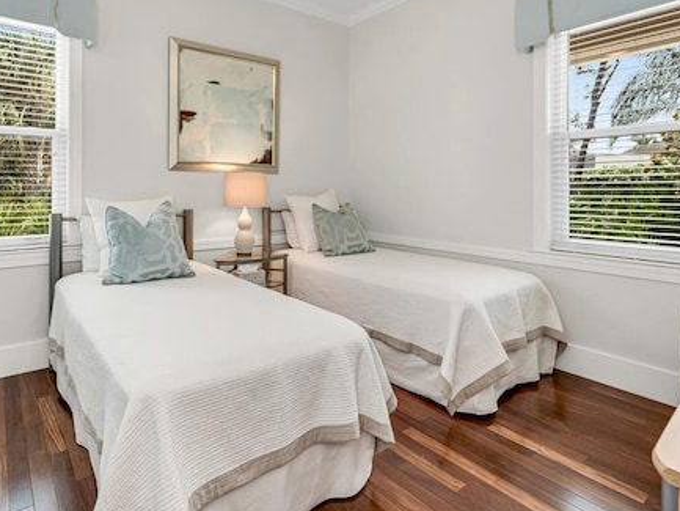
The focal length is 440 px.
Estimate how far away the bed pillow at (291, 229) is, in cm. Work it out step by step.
Endpoints: (285, 209), (295, 248)
True span ≈ 34.3 cm
Span in pixels = √((295 − 285)² + (248 − 209)²) = 40 px
Distance from the camera = focal length × true span / span in pixels = 440 × 34.3 / 40 = 377.3 cm
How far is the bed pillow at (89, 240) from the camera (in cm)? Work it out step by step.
Endpoints: (88, 215), (90, 272)
True span ≈ 35.5 cm
Span in pixels = √((90 − 88)² + (272 − 215)²) = 57 px
Distance from the camera = focal length × true span / span in pixels = 440 × 35.5 / 57 = 274.0 cm
